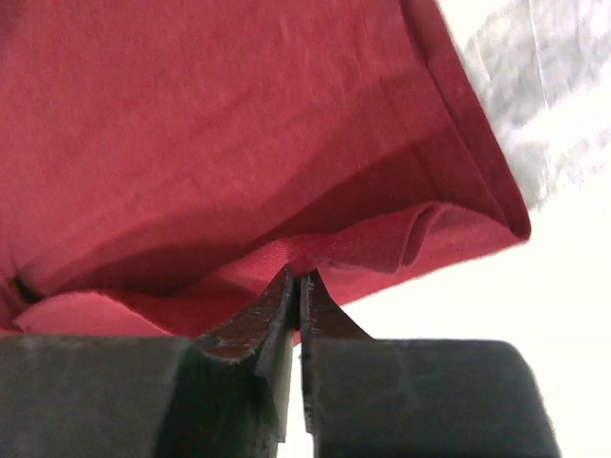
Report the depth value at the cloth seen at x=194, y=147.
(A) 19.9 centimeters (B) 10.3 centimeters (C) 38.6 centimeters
A
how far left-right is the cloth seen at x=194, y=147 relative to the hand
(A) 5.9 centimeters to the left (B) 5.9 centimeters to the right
A
